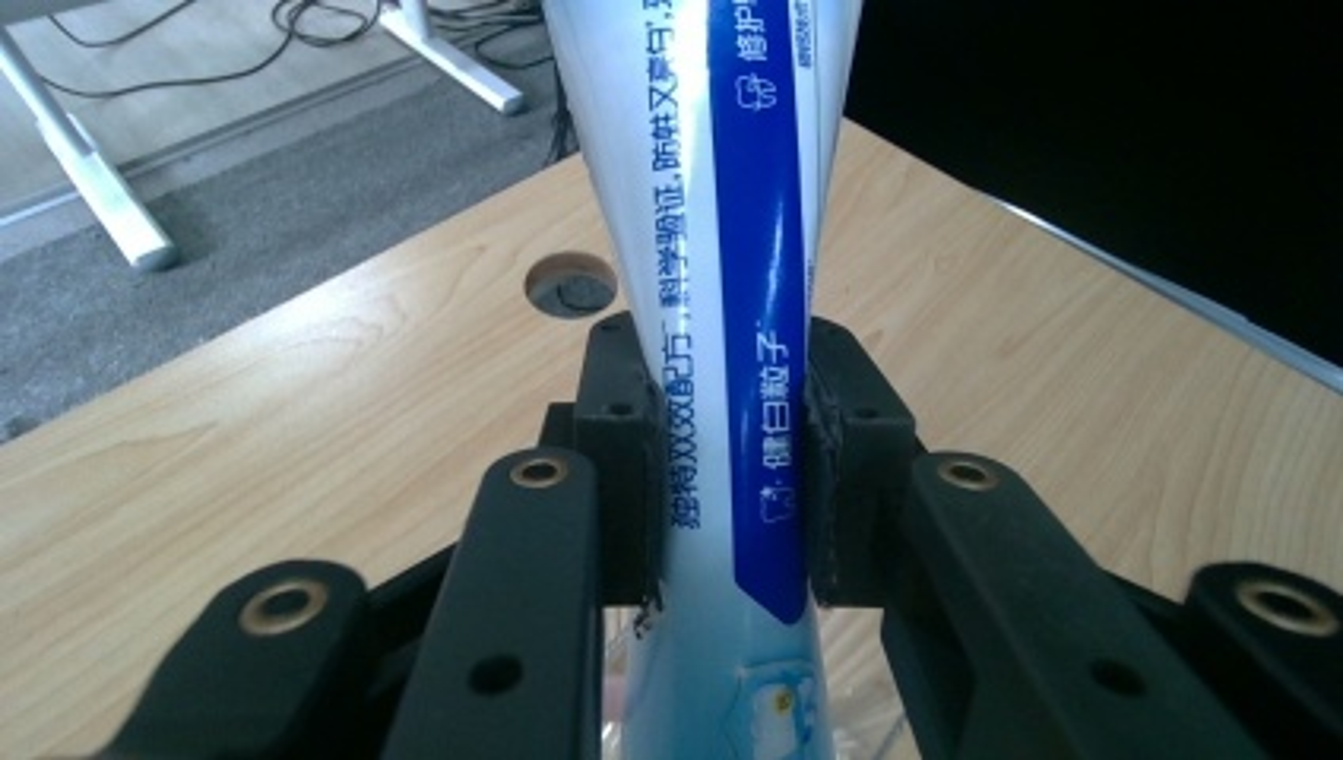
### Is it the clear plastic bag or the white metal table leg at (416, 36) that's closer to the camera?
That's the clear plastic bag.

